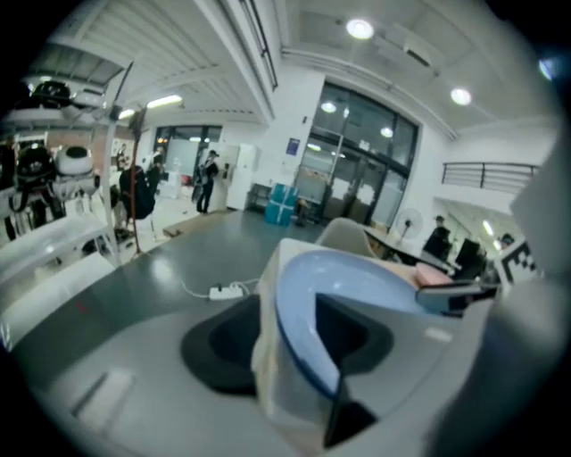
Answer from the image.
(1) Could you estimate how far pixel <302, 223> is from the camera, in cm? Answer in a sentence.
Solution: Seen from the camera, pixel <302, 223> lies at a depth of 326 cm.
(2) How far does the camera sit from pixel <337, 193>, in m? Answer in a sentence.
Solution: The distance between the lens and pixel <337, 193> is 3.62 m.
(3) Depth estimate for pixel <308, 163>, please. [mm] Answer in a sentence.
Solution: Pixel <308, 163> lies at roughly 3424 mm from the camera.
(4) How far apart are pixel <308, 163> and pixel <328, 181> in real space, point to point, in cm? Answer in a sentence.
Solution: The straight-line distance between pixel <308, 163> and pixel <328, 181> is 75 cm.
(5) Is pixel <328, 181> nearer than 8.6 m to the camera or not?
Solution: Yes.
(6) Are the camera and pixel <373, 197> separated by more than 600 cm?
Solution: No.
